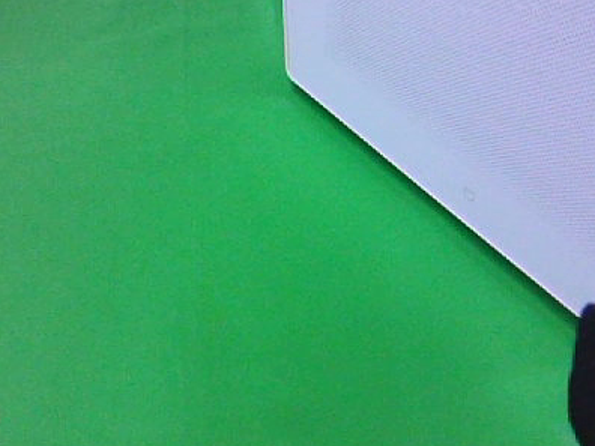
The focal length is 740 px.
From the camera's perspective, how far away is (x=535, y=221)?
40.7 centimetres

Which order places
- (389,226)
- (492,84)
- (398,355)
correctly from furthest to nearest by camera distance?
(389,226), (398,355), (492,84)

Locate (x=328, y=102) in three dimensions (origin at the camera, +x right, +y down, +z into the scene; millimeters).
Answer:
(22, -86, 526)

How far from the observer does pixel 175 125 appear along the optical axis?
539mm

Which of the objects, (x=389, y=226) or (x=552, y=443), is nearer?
(x=552, y=443)

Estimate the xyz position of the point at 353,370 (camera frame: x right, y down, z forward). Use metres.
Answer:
(0.031, 0.080, 0.415)

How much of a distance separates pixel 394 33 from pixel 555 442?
0.763 ft

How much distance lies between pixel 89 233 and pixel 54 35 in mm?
221

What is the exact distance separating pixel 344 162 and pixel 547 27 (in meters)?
0.204

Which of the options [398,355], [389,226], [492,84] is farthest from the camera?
[389,226]

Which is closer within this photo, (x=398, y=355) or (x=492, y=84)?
(x=492, y=84)

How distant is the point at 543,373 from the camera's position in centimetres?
41.0

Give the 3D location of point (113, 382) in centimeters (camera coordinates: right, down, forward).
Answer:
(-10.1, 8.7, 41.4)

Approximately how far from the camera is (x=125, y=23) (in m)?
0.618

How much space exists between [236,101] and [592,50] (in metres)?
0.294

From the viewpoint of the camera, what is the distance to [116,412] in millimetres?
403

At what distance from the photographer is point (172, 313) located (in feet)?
1.444

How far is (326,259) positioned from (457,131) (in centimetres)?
11.2

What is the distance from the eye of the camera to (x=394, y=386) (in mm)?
408

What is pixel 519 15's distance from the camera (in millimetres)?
338

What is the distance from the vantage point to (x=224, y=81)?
56.6cm

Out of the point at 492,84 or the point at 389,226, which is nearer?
the point at 492,84

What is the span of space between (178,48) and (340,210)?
0.214 meters
